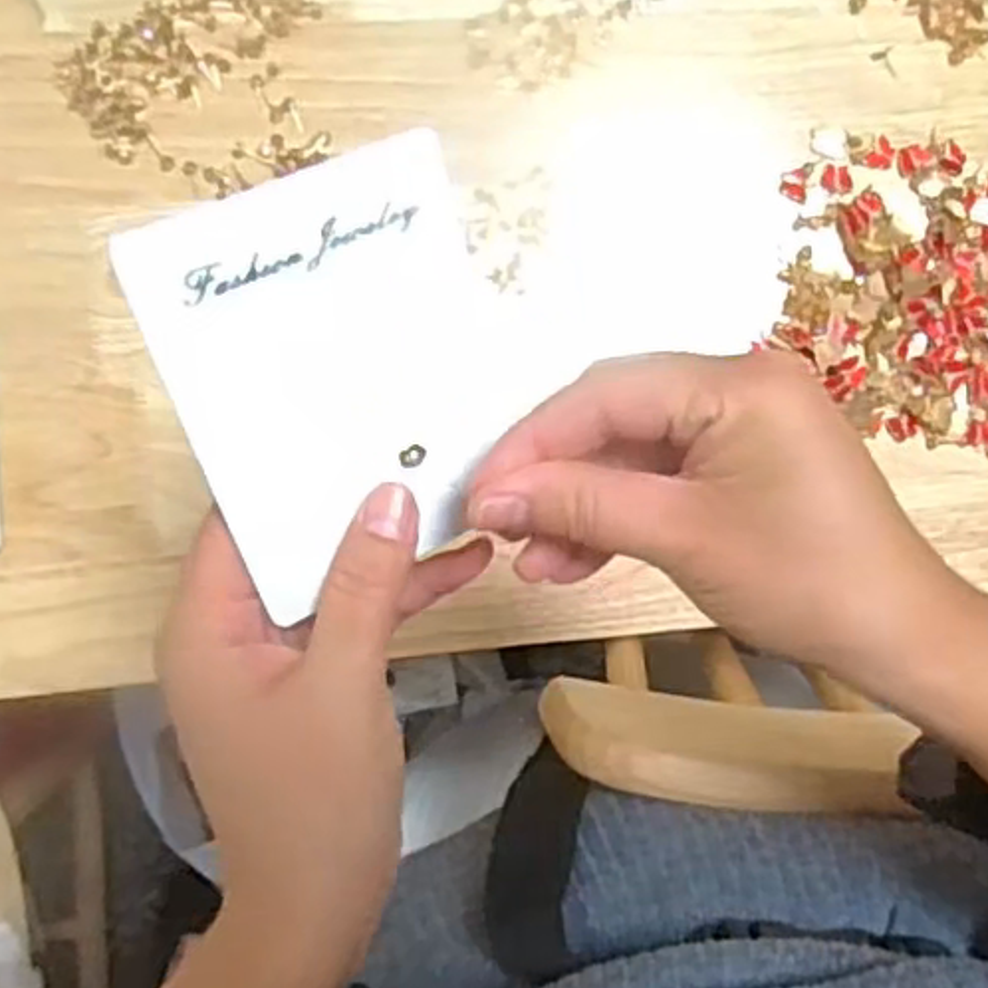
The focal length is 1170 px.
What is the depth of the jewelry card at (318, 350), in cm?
28.7
